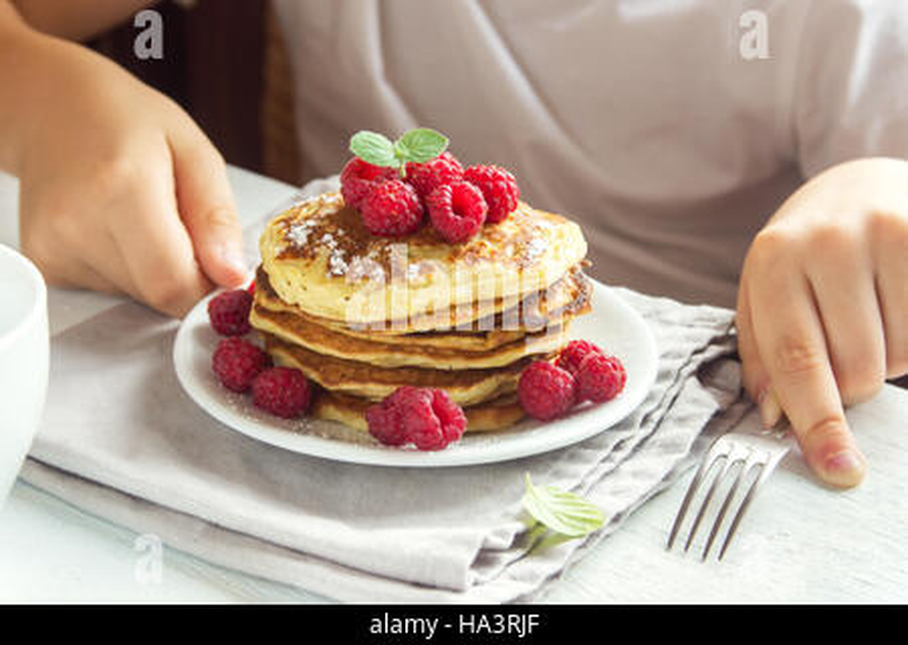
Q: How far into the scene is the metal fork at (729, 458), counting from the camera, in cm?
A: It's roughly 53.0cm from the lens.
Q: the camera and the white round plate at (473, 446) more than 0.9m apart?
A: no
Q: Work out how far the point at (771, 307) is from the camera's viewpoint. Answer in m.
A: Maybe 0.564m.
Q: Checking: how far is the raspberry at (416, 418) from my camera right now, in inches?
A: That's 20.0in.
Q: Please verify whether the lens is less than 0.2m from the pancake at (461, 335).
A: no
